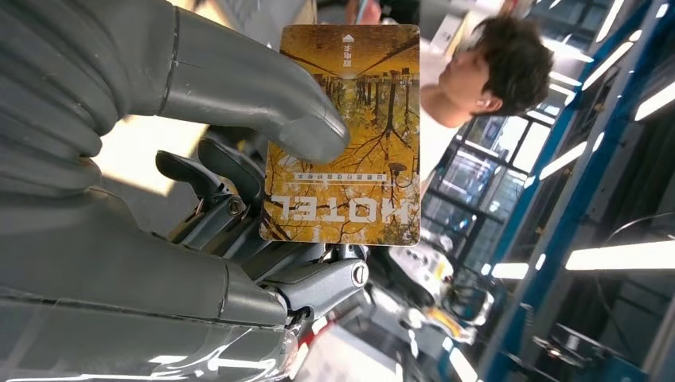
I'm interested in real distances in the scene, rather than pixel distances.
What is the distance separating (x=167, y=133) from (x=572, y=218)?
4.270m

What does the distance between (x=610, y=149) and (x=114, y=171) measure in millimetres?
4600

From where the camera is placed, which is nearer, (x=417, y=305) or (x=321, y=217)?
(x=321, y=217)

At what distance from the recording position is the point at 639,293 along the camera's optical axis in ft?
8.796

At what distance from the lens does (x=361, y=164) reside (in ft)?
0.407

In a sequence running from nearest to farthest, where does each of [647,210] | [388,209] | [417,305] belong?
[388,209], [417,305], [647,210]

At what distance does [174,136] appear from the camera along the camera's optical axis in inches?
22.09

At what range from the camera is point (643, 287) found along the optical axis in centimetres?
266.0

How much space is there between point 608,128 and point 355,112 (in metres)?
4.696

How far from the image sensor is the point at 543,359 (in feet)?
6.337

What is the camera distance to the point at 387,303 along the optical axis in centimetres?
187.8

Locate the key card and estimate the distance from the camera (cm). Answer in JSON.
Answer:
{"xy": [368, 143], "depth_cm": 12.5}

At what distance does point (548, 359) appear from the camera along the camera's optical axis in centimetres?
190.8

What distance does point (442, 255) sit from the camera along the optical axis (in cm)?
199.5

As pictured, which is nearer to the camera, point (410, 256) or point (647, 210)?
point (410, 256)

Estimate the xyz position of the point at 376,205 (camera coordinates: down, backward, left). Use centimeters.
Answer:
(0.4, -12.3, -1.4)

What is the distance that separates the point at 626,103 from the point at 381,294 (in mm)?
3780

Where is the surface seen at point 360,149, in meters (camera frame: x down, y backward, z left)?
(-0.017, -0.125, -0.009)
